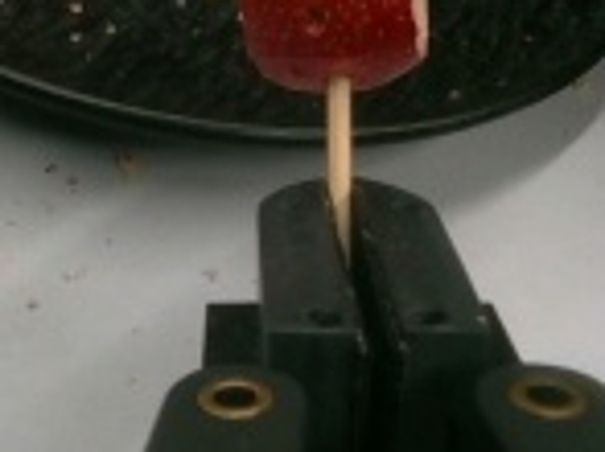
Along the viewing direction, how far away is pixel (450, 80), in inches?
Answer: 6.7 in, roughly.
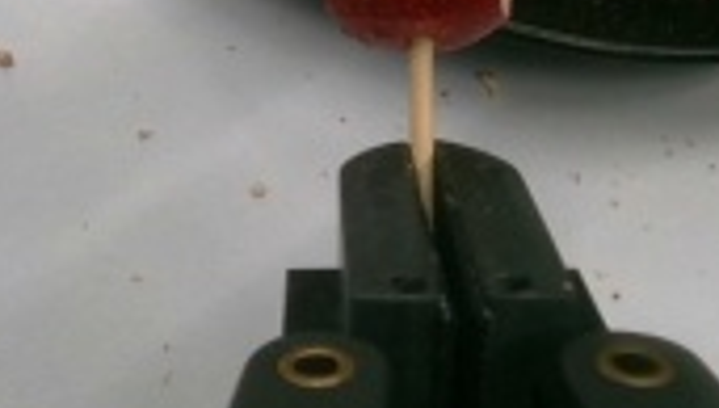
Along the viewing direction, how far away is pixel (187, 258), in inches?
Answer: 6.2 in, roughly.
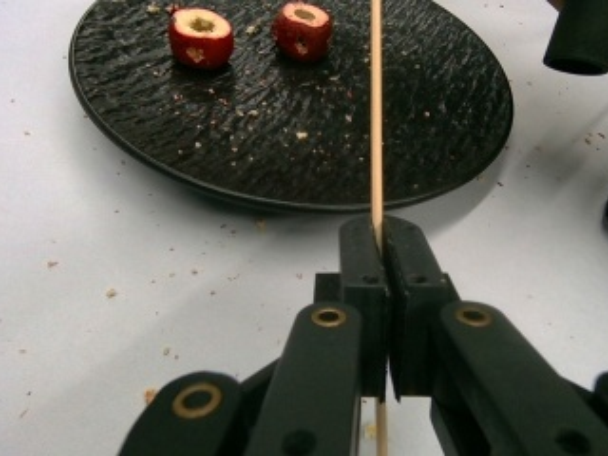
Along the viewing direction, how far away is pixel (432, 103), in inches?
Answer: 8.1 in, roughly.
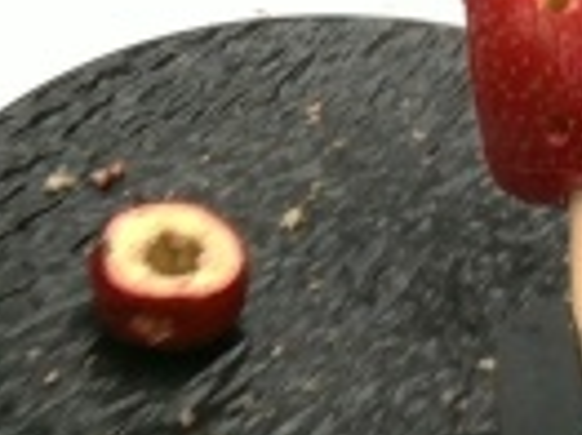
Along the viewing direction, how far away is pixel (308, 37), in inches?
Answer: 10.5 in, roughly.
